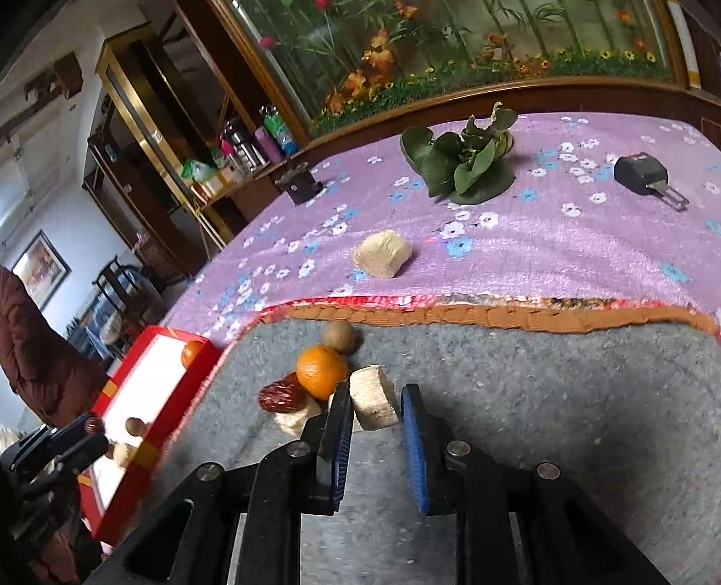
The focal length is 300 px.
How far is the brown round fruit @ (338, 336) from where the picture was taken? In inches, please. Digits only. 7.4
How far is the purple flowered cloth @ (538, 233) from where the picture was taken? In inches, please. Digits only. 8.0
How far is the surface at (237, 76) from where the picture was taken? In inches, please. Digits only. 50.4
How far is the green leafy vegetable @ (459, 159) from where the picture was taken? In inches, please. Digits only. 11.6
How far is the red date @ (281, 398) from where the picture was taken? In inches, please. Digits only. 6.3
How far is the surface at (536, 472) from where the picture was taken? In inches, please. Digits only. 2.3
